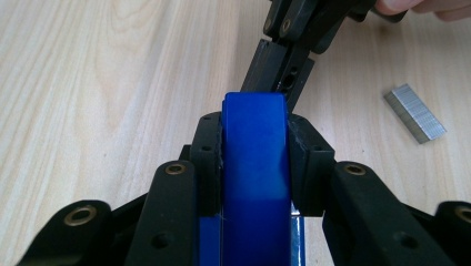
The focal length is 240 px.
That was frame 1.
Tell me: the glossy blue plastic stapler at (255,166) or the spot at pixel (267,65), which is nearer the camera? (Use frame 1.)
glossy blue plastic stapler at (255,166)
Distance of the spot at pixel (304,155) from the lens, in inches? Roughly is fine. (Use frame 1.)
3
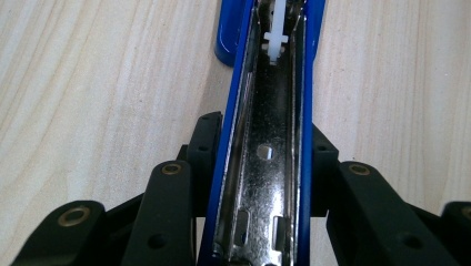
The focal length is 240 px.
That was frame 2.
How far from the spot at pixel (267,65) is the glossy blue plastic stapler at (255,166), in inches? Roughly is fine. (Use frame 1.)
2
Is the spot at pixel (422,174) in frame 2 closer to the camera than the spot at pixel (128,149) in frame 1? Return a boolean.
True
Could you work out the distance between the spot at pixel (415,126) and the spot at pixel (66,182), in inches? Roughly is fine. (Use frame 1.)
8
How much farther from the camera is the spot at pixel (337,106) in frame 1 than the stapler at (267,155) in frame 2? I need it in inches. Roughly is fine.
3
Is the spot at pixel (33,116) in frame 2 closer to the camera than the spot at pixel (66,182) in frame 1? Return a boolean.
True
